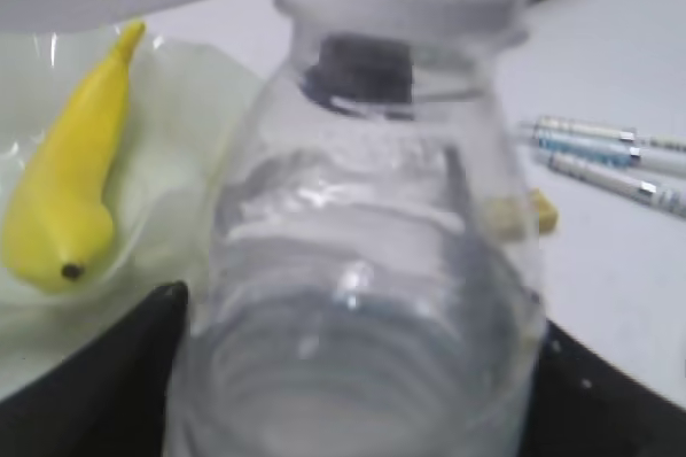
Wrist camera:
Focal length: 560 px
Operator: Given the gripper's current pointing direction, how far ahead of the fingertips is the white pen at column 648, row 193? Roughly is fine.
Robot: 15 centimeters
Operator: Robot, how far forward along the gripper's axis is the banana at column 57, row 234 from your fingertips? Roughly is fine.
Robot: 5 centimeters
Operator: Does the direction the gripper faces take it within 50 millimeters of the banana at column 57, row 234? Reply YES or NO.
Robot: NO
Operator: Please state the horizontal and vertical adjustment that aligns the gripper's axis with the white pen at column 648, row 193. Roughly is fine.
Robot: right 15 centimeters, down 3 centimeters
